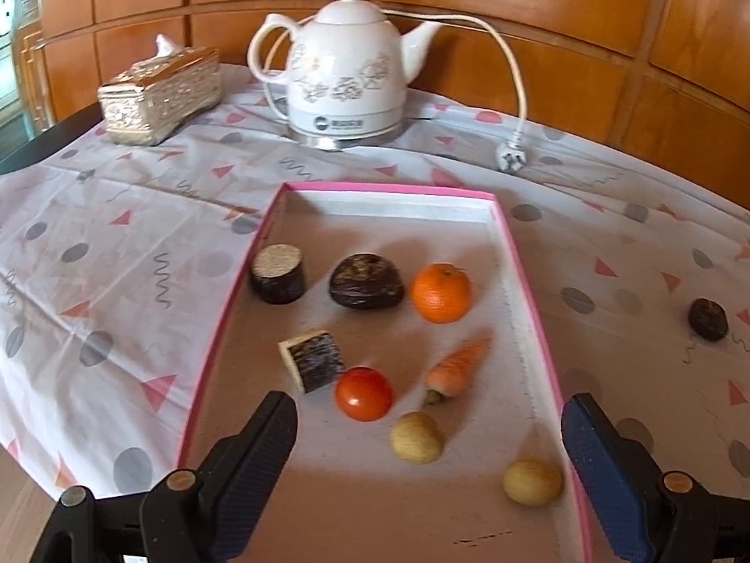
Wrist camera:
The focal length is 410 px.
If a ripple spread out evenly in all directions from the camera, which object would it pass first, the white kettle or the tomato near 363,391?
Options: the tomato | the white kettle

the tomato

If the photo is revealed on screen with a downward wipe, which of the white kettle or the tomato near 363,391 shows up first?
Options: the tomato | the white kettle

the white kettle

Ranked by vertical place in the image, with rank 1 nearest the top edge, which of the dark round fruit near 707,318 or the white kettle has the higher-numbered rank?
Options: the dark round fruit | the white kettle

the dark round fruit

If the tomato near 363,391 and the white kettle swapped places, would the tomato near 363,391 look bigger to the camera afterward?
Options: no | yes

no

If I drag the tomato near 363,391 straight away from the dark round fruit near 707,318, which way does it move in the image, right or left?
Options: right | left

left

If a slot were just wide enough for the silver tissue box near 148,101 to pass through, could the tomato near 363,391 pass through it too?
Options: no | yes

yes

